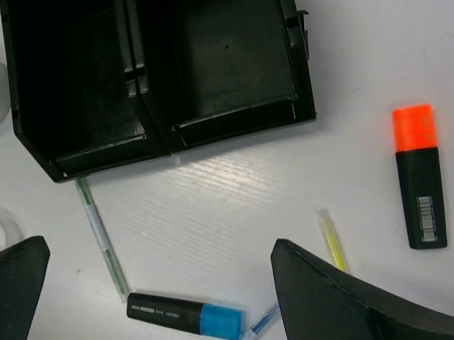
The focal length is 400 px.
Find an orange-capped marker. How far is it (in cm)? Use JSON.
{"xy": [413, 123], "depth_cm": 28.4}
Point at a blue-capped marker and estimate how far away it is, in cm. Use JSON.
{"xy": [202, 319], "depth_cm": 33.3}
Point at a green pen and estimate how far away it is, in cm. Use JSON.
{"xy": [100, 233], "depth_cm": 38.7}
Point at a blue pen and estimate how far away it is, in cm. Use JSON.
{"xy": [252, 335], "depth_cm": 32.8}
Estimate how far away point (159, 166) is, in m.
0.37
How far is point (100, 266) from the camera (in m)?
0.39
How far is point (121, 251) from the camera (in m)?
0.38
